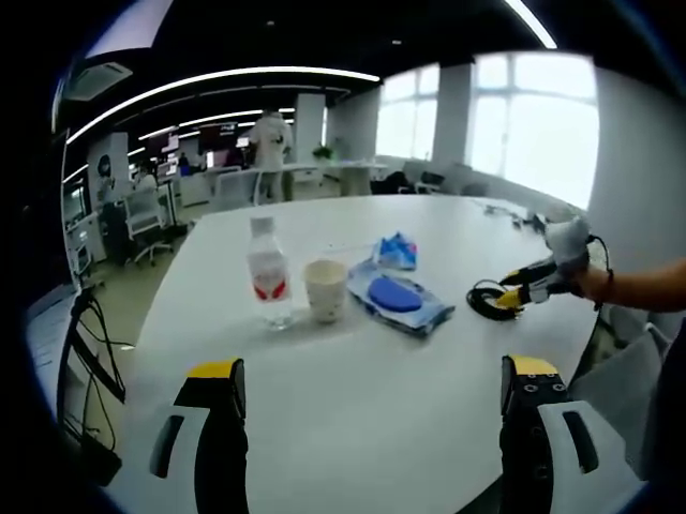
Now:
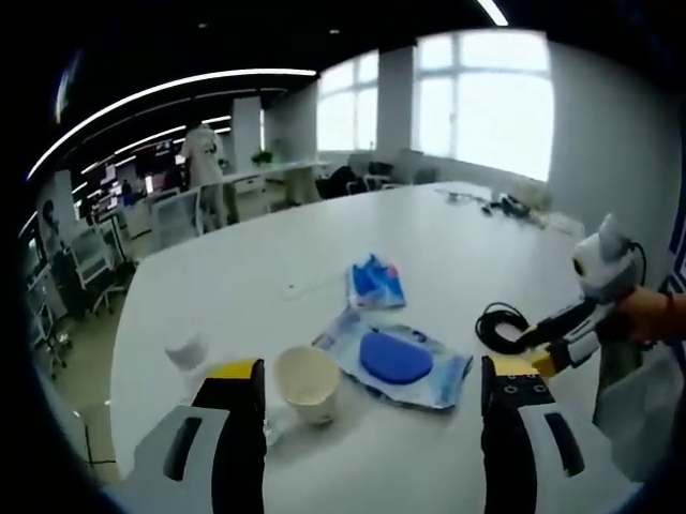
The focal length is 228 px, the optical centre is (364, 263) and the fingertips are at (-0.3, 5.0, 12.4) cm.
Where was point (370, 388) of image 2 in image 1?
[368, 306]
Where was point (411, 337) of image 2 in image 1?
[410, 287]
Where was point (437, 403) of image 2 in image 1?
[414, 324]
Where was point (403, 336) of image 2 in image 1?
[405, 285]
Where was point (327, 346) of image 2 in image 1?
[347, 278]
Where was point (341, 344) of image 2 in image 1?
[357, 279]
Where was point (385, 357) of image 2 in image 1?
[387, 293]
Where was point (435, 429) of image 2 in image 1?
[411, 344]
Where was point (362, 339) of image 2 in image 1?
[373, 280]
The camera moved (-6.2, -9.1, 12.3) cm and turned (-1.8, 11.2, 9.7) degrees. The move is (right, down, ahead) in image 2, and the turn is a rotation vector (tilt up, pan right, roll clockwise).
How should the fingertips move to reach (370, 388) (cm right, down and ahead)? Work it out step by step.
Same point in image 1: (368, 306)
Lens distortion: too large to triangulate
Estimated depth ~ 25.7 cm
Right of the camera ~ 0.7 cm
Down from the camera ~ 15.7 cm
Offset = (right, down, depth) - fingertips = (0.7, 15.7, 25.7) - (-0.3, 5.0, 12.4) = (1.0, 10.7, 13.3) cm
Between the fingers? no
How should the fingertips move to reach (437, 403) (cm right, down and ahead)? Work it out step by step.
Same point in image 1: (414, 324)
Lens distortion: too large to triangulate
Estimated depth ~ 22.4 cm
Right of the camera ~ 8.7 cm
Down from the camera ~ 16.6 cm
Offset = (right, down, depth) - fingertips = (8.7, 16.6, 22.4) - (-0.3, 5.0, 12.4) = (9.0, 11.6, 10.0) cm
Between the fingers? no
